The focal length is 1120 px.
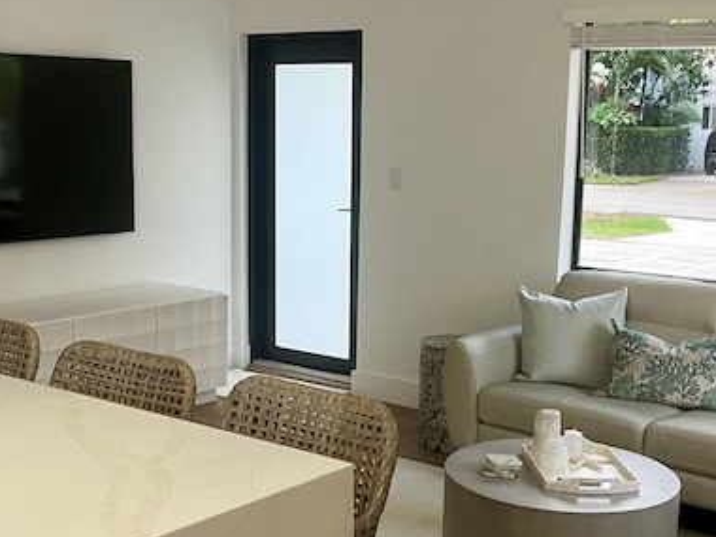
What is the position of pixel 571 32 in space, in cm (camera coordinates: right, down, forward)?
(100, -110, 534)

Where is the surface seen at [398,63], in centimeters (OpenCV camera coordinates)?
(21, -108, 598)

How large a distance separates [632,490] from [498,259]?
7.61 ft

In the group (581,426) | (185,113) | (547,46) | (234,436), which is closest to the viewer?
(234,436)

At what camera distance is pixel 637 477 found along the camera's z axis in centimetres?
365

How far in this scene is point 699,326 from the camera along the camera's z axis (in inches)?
189

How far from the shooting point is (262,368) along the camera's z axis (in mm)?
6905

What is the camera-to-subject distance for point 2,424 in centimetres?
204

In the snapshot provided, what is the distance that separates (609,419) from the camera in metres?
4.35

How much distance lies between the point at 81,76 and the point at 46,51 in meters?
0.21

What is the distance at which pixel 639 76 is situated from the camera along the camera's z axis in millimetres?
5345

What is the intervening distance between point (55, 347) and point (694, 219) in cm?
303

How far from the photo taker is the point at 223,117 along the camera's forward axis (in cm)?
665

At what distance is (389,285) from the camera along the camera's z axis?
20.2 feet

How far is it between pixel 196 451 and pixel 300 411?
0.47 m

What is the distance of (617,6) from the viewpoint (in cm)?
517

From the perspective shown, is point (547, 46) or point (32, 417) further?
point (547, 46)

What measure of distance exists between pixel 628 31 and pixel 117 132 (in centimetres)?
263

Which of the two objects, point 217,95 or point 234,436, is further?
point 217,95

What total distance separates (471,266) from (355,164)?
3.42ft

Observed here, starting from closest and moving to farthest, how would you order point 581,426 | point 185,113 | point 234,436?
point 234,436
point 581,426
point 185,113

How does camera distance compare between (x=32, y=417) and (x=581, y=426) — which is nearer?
(x=32, y=417)

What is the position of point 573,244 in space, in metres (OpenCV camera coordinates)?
(1.07, -0.12, 5.60)
